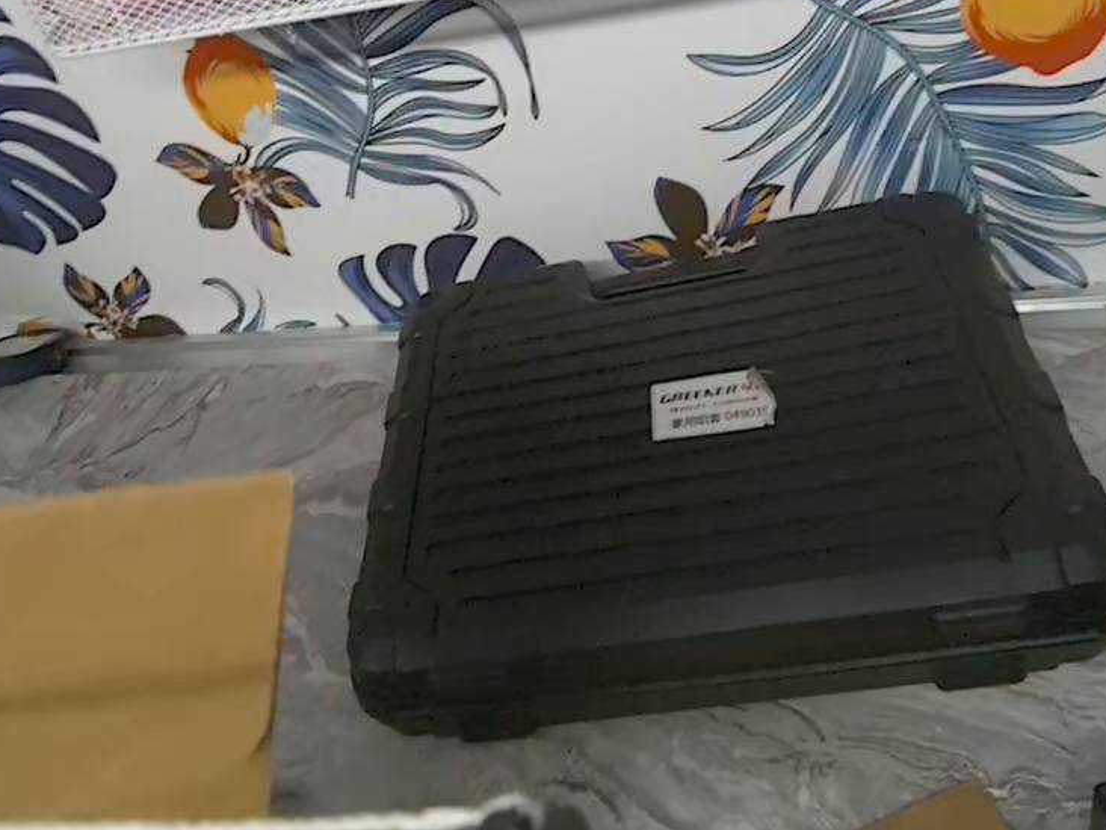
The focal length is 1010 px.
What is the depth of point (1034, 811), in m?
0.447
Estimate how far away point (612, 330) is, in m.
0.631
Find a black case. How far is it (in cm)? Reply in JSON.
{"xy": [881, 541], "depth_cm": 47.4}
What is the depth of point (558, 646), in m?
0.485
